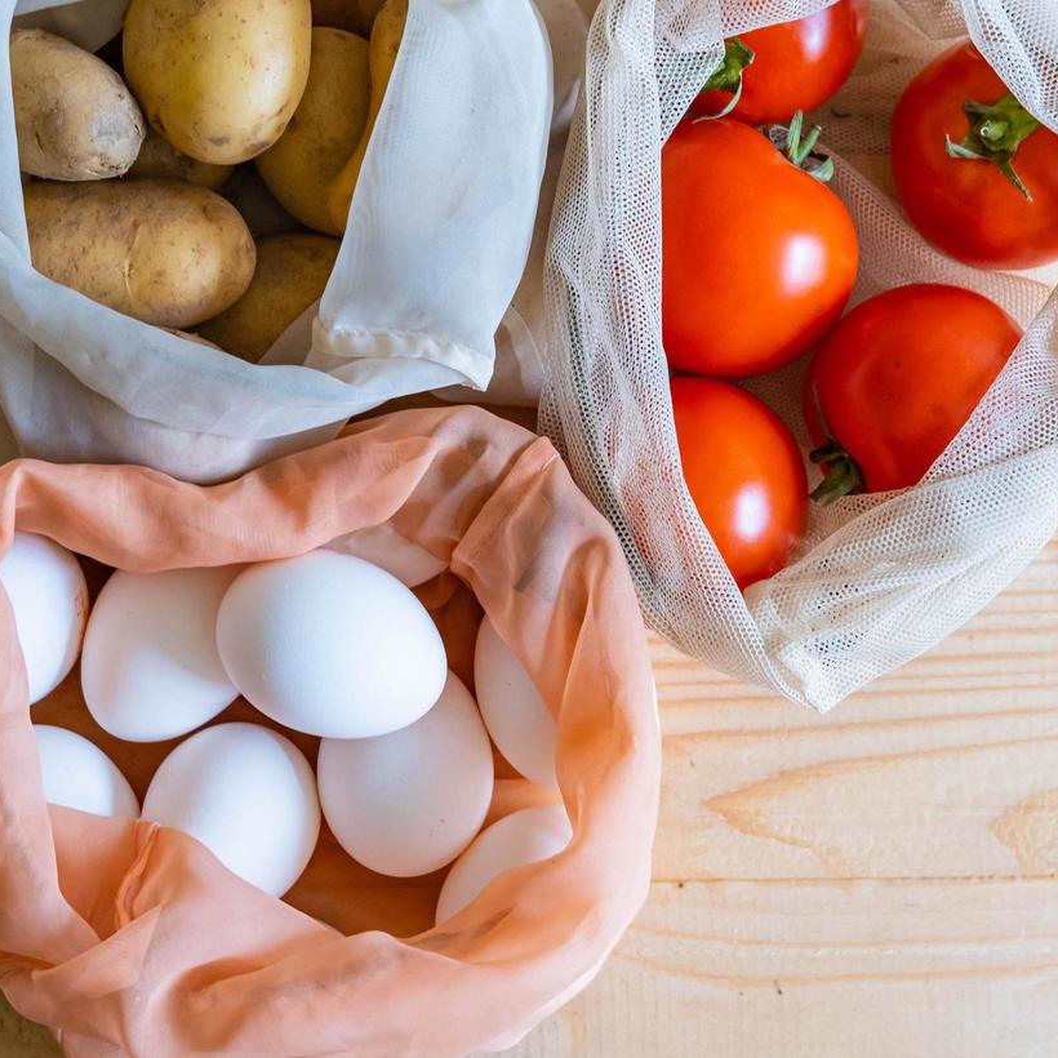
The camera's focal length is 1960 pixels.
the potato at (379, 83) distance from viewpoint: 51.5 cm
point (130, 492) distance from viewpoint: 49.7 cm
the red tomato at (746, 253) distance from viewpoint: 51.0 cm
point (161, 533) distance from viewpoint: 49.9 cm
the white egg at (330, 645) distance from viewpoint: 48.1 cm
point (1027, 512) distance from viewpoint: 49.9 cm
